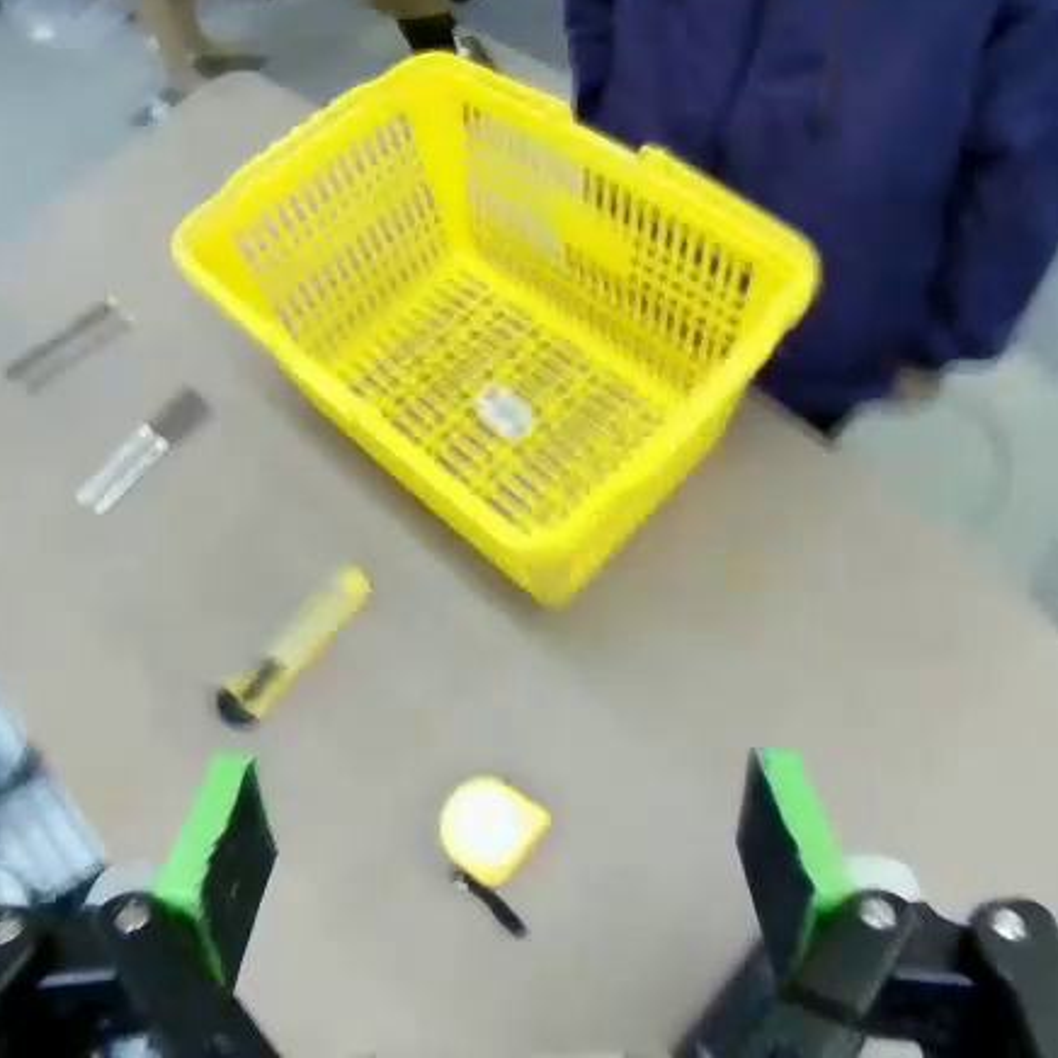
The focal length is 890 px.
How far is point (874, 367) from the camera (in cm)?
78.5
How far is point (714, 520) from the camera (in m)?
0.62
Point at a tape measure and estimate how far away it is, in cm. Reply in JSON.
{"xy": [493, 828], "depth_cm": 53.4}
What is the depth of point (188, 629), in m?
0.64
